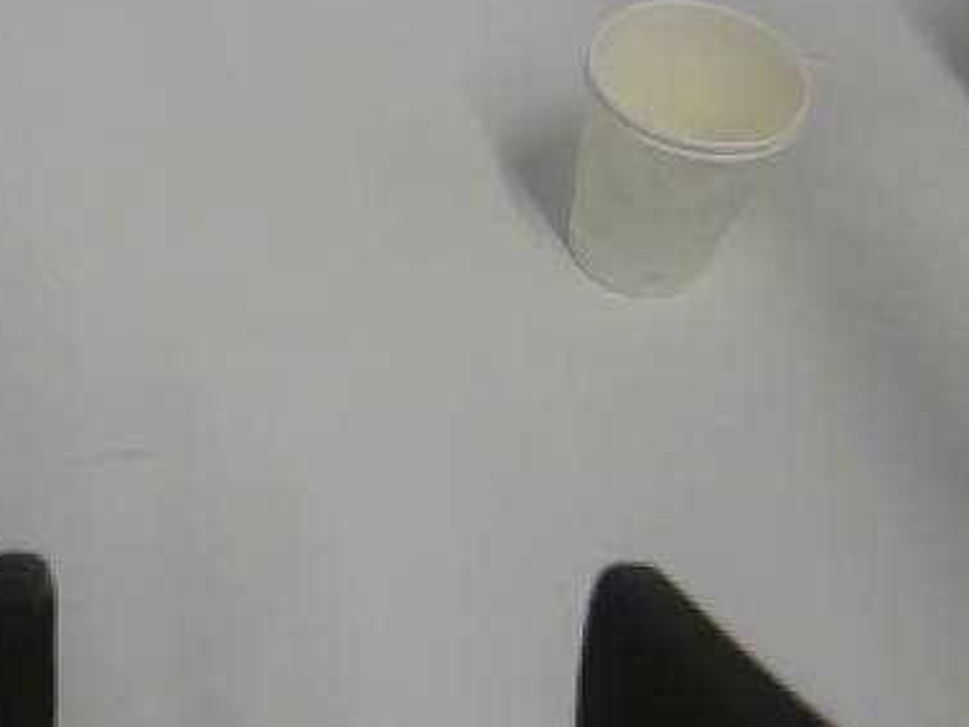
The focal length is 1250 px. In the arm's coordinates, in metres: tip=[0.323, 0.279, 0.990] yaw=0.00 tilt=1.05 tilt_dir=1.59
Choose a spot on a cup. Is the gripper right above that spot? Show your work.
Cup: at (695, 87)
Going straight down, the gripper lands: below the picture
Error right in the picture ≈ 0.116 m
Error up in the picture ≈ 0.260 m
Picture right, in the arm's axes = (cos(yaw), sin(yaw)) = (cos(0.00), sin(0.00)) = (1.000, 0.000)
Picture up, in the arm's axes = (-sin(yaw), cos(yaw)) = (0.000, 1.000)
Move = error right × picture right + error up × picture up = 0.116 × (1.000, 0.000) + 0.260 × (0.000, 1.000) = (0.116, 0.260) m
New position = tip + move = (0.323, 0.279) + (0.116, 0.260) = (0.439, 0.539) m
Distance to move = √(0.116² + 0.260²) = 0.285 m
Lined up (within 0.02 m)? 0.285 ≥ 0.02, so no
